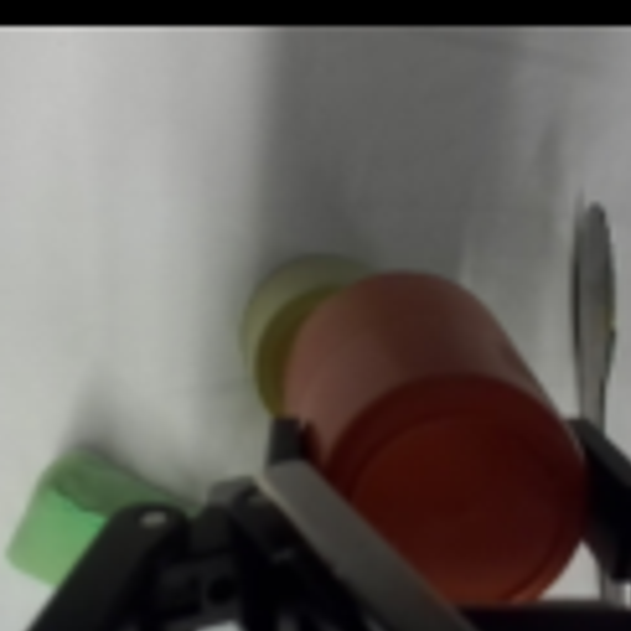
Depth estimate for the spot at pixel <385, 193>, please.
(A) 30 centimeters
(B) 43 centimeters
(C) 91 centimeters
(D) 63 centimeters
A
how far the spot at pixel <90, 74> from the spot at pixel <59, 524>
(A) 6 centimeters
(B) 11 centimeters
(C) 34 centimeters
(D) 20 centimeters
D
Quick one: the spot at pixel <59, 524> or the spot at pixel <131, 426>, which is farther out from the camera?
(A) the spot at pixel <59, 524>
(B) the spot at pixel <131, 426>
B
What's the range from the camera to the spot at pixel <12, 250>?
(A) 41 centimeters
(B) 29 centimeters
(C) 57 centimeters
B
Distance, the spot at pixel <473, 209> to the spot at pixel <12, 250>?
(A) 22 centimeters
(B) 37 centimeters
A
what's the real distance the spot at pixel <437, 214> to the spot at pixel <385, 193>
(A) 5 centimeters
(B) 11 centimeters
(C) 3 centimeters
C
